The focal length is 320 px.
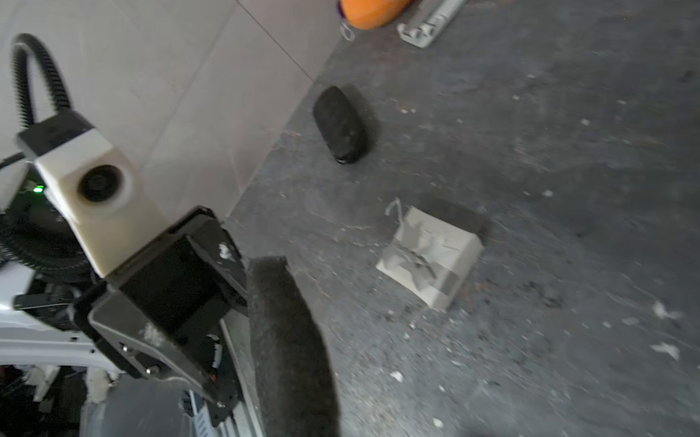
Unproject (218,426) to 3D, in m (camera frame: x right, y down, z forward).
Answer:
(-0.201, 0.297, 0.458)

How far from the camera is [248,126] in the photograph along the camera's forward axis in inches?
27.49

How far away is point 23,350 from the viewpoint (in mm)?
321

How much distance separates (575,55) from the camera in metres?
0.352

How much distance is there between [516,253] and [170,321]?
29.4 centimetres

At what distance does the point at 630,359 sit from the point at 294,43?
2.260 feet

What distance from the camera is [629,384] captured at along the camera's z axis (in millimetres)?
245

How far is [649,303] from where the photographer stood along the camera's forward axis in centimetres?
25.5

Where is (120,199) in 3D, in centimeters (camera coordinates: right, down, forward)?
(-11.7, -0.9, 15.0)

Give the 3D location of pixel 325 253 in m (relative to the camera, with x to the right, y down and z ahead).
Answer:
(-0.040, 0.047, 0.460)

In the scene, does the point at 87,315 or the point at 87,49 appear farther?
the point at 87,49

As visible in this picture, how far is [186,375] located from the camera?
0.165 metres

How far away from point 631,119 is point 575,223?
0.092 m

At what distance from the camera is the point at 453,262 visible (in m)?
0.307

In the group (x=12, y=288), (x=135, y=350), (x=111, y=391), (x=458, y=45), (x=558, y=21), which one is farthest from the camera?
(x=111, y=391)

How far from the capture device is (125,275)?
0.164 metres

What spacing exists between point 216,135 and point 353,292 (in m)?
0.469

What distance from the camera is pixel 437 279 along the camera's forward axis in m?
0.309

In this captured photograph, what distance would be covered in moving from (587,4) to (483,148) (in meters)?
0.160

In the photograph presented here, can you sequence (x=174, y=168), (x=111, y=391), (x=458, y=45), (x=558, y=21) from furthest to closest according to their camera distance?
(x=111, y=391), (x=174, y=168), (x=458, y=45), (x=558, y=21)

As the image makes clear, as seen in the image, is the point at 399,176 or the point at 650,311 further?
the point at 399,176

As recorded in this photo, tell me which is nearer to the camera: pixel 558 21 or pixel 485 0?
pixel 558 21

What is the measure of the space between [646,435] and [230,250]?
0.946 ft
